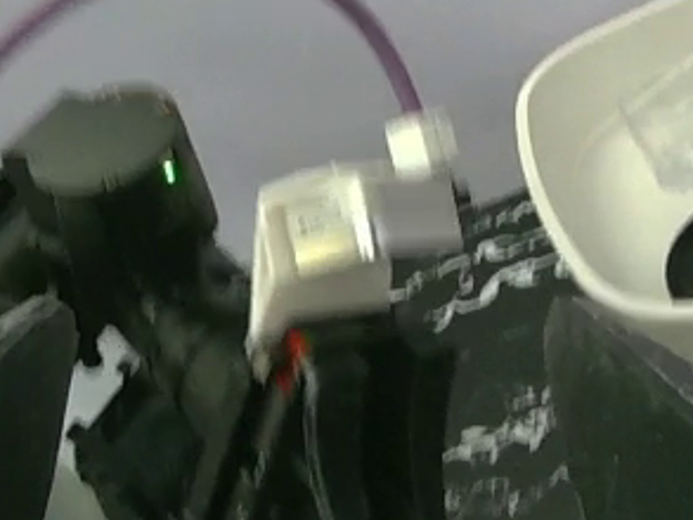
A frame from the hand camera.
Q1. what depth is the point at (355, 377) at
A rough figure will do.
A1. around 11 inches

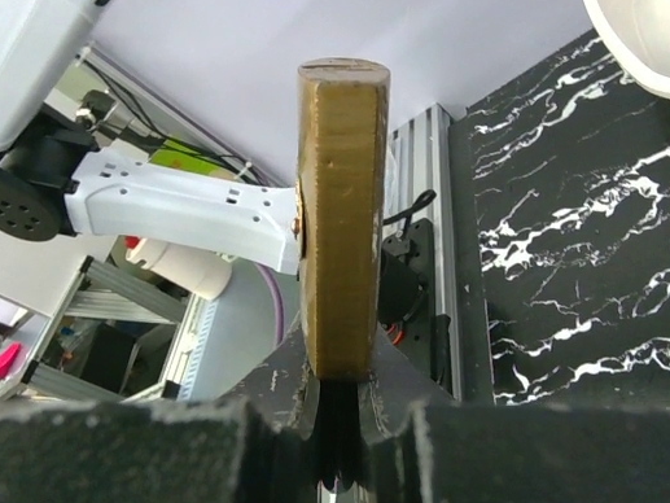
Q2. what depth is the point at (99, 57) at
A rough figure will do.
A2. around 26 inches

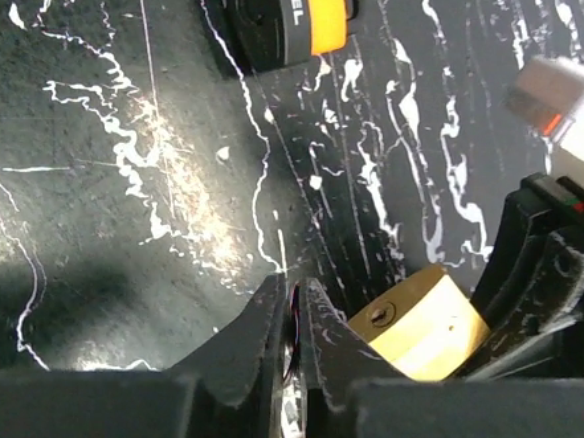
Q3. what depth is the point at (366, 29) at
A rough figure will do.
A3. around 9 inches

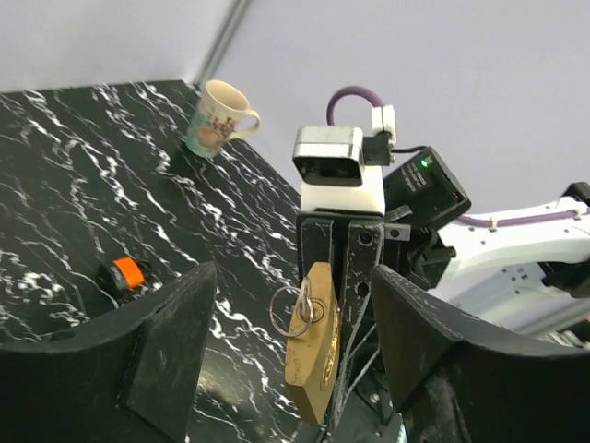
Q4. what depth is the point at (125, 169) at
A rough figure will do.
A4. around 25 inches

